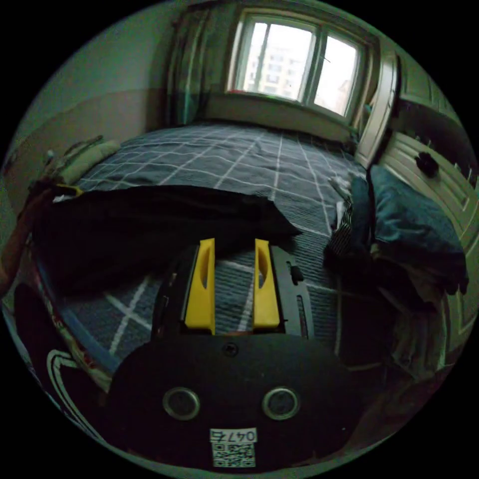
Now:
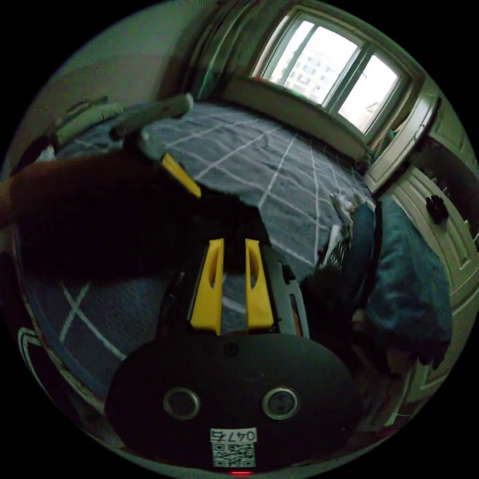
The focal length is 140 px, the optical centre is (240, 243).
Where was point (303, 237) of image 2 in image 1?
[315, 217]
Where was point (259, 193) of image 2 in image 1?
[269, 191]
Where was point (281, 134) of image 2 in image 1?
[269, 138]
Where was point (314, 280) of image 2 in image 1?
[333, 242]
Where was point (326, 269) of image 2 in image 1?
[340, 230]
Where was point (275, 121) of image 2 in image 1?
[260, 127]
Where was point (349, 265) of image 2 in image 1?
[356, 222]
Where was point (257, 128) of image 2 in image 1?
[247, 138]
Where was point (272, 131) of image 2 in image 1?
[261, 137]
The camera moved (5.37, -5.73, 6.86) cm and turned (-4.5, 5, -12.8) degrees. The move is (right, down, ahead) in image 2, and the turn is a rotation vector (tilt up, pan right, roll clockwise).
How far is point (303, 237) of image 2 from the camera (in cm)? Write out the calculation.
Same point in image 1: (315, 217)
Lens distortion: too large to triangulate
Depth ≈ 42.8 cm
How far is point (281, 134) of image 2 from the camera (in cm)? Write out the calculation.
Same point in image 1: (269, 138)
Lens distortion: too large to triangulate
Depth ≈ 108.1 cm
